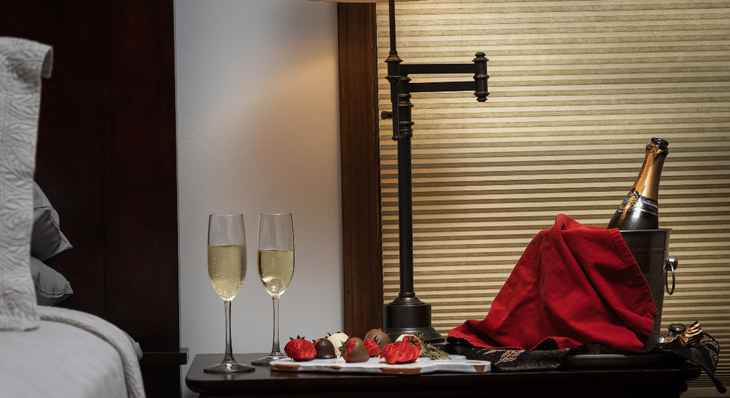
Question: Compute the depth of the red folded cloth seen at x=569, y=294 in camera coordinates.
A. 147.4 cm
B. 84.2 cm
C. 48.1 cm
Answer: A. 147.4 cm

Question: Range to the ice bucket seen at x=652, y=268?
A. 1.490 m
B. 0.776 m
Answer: A. 1.490 m

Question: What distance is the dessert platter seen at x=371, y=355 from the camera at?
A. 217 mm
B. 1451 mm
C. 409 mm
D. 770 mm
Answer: B. 1451 mm

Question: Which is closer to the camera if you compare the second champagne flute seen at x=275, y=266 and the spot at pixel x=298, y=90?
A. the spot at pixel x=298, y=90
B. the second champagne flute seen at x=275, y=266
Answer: B. the second champagne flute seen at x=275, y=266

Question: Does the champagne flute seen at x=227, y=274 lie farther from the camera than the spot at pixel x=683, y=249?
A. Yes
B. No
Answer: B. No

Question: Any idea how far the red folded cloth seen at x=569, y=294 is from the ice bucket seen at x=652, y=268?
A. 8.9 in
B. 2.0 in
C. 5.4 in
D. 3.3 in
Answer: C. 5.4 in

